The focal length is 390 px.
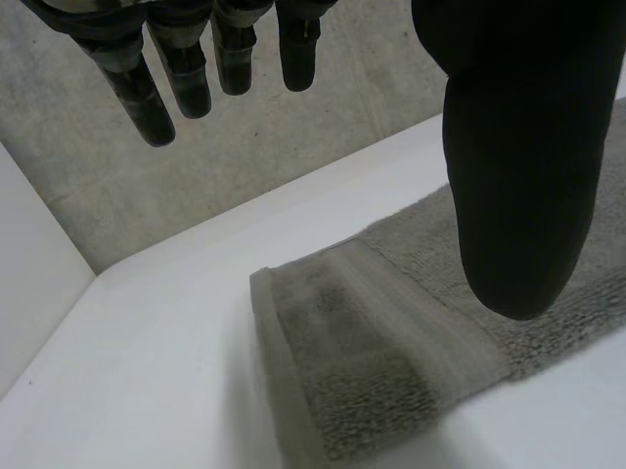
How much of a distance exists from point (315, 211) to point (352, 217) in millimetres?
79

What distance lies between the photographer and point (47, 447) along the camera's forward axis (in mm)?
270

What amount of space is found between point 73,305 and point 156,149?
27.3cm

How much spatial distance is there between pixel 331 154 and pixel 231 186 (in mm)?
187

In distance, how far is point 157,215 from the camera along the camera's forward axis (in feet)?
2.18

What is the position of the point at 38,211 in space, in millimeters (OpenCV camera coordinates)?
(-426, -41, 590)

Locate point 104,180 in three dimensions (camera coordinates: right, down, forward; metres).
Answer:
(-0.346, -0.095, 0.629)

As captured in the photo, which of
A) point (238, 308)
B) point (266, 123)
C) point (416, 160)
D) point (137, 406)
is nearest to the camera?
point (137, 406)

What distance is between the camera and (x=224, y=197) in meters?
0.68

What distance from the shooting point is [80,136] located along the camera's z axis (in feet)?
1.98

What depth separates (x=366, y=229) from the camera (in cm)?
38.9

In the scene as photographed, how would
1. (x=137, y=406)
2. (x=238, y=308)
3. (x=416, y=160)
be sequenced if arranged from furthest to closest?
1. (x=416, y=160)
2. (x=238, y=308)
3. (x=137, y=406)

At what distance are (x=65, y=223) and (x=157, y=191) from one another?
0.16 m

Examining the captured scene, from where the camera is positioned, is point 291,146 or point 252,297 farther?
point 291,146

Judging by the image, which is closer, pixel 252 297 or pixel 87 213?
pixel 252 297

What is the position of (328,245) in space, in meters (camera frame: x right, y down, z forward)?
(0.014, 0.008, 0.389)

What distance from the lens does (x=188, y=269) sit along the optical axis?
49.4 cm

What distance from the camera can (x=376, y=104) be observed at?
686mm

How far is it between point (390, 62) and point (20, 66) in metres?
0.58

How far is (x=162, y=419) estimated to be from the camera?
247 millimetres

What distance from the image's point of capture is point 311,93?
0.66 metres

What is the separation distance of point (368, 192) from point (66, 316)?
44.4 cm

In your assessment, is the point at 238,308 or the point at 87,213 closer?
the point at 238,308
